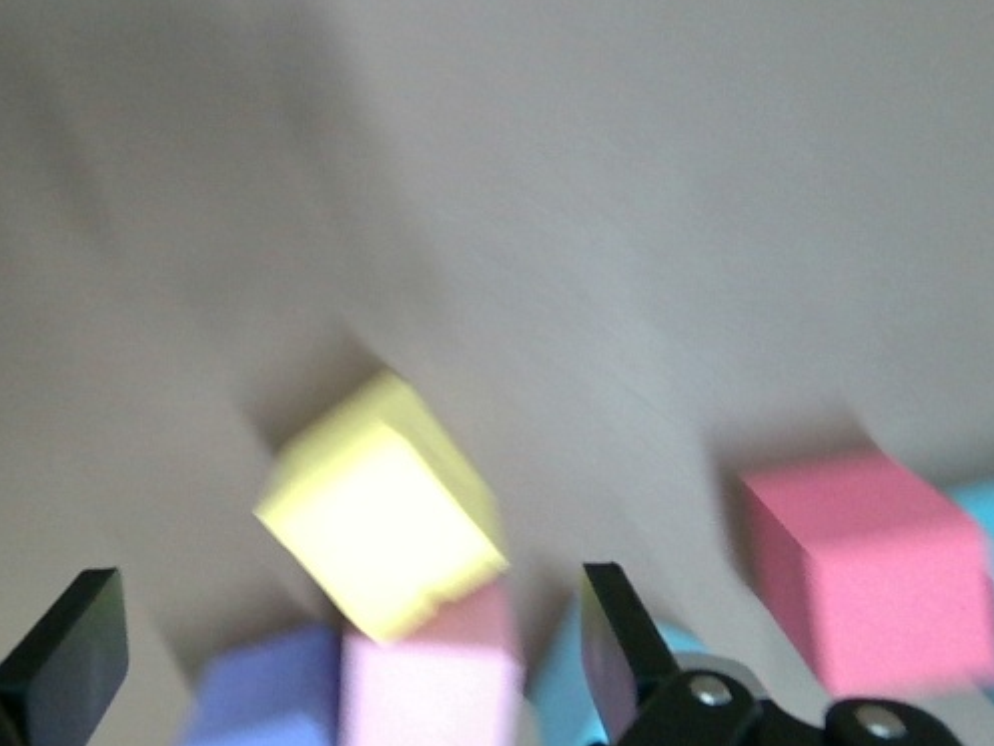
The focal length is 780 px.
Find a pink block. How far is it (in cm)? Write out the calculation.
Position in the image: (429, 698)
Endpoints: (343, 676), (522, 676)
Apparent size = 522 - 343 = 179 px
Actual size ≈ 6.6 cm
Depth = focal length · actual size / apparent size = 780 · 6.6 / 179 = 28.8 cm
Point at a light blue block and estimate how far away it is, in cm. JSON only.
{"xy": [269, 694], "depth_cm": 31.1}
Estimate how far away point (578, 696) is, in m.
0.311
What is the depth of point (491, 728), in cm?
28.8
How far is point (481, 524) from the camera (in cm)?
28.3
